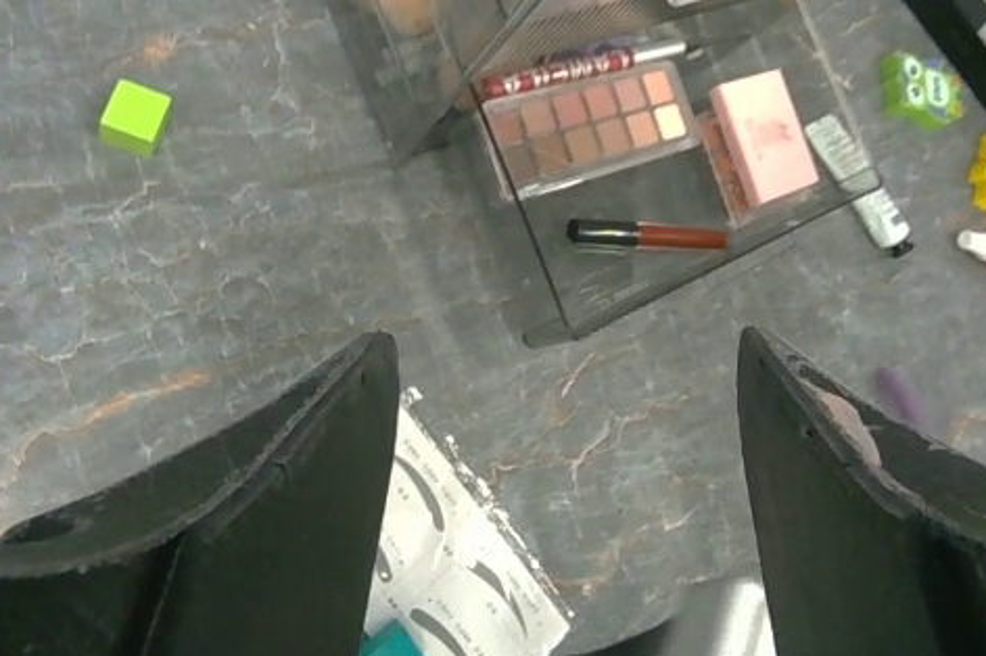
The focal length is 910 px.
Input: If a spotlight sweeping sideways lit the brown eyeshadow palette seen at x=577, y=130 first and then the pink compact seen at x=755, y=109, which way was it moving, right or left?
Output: right
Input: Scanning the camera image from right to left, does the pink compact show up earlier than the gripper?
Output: yes
